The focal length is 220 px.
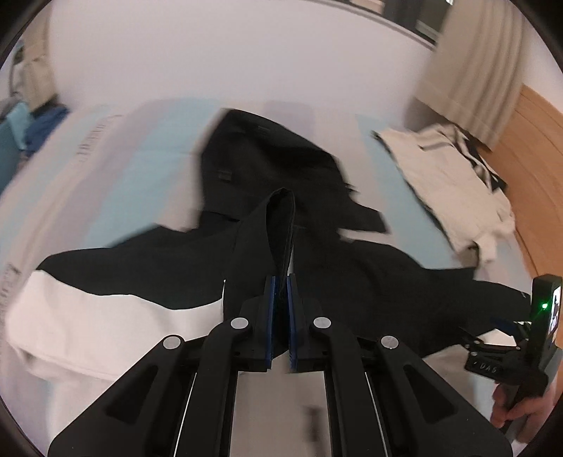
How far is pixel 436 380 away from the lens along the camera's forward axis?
3.9cm

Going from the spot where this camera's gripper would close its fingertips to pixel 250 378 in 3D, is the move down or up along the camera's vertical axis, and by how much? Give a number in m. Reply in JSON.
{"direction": "down", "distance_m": 0.119}

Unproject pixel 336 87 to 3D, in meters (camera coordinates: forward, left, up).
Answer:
(0.597, -0.197, 0.484)

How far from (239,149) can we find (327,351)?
0.406 metres

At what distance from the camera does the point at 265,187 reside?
0.365m

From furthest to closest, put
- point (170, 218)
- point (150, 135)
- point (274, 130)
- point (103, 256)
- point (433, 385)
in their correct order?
point (150, 135)
point (274, 130)
point (170, 218)
point (103, 256)
point (433, 385)

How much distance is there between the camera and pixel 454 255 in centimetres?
36.7

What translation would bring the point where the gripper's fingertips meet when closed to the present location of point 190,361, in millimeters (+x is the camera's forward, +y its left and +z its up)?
(-73, 28, -8)

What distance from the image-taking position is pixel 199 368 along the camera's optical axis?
0.050m

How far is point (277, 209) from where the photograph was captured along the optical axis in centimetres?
15.2

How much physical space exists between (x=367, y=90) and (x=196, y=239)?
72.6 centimetres

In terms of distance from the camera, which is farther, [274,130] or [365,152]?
[365,152]

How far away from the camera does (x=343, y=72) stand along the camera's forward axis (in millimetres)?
550

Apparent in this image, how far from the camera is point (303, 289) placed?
0.264 meters

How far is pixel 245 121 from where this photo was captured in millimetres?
396

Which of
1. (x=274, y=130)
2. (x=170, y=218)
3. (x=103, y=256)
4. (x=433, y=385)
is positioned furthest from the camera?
(x=274, y=130)

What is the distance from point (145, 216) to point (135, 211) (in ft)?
0.096

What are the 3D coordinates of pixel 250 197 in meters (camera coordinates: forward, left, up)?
(0.348, 0.045, 0.055)

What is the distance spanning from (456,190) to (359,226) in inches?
14.52

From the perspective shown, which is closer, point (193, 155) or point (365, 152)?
point (193, 155)

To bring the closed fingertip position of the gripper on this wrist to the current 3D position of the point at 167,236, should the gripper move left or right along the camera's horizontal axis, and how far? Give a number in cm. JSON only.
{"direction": "left", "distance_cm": 15.2}

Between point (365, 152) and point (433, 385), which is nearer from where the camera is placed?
point (433, 385)

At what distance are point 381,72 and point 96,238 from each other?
2.951ft

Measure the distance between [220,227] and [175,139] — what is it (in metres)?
0.328

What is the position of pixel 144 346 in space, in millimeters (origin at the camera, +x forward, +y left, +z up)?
(179, 146, -125)

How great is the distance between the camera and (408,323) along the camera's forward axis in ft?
0.817

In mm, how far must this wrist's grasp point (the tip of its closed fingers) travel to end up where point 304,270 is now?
153
